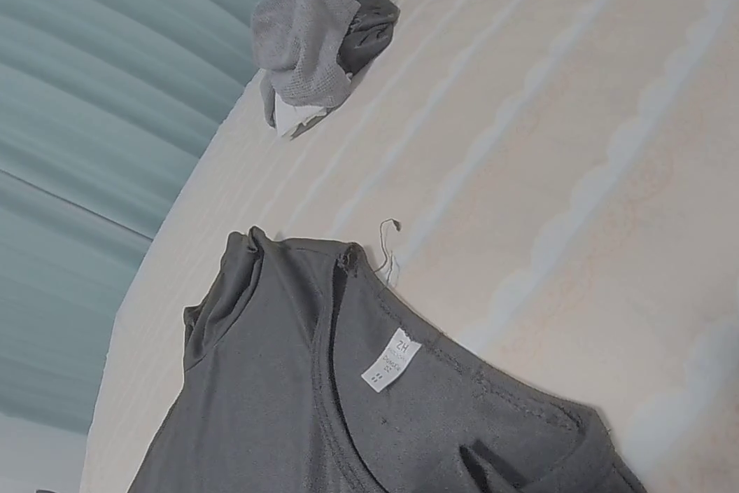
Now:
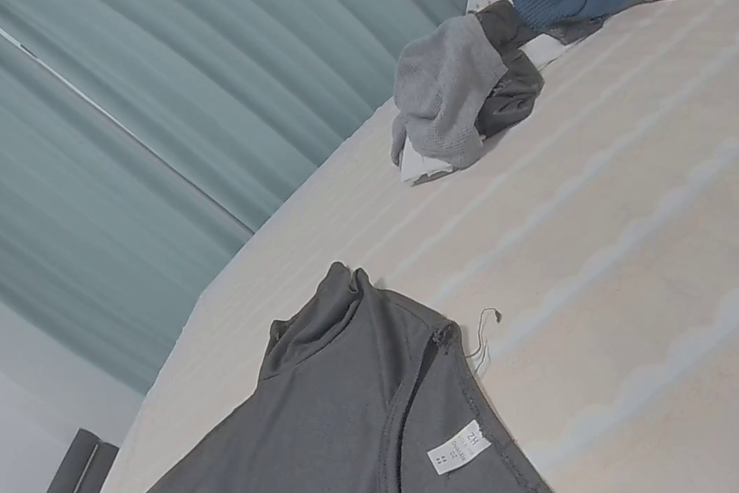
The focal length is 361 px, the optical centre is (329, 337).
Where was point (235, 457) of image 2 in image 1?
[182, 455]
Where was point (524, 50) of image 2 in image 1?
out of view
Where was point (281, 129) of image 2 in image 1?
[156, 128]
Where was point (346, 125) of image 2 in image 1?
[220, 109]
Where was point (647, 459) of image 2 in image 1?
[583, 303]
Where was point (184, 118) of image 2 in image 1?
[55, 140]
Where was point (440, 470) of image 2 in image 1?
[378, 387]
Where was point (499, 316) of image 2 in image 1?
[398, 225]
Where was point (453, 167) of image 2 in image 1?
[325, 109]
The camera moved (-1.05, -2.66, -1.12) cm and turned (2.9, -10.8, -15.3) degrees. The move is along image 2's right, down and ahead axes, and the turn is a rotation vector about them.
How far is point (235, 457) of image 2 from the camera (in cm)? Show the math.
Match in image 1: (182, 455)
Lens distortion: too large to triangulate
Estimated depth ≈ 36.1 cm
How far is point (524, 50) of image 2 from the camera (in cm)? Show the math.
Match in image 1: out of view, so can't triangulate
Estimated depth ≈ 36.9 cm
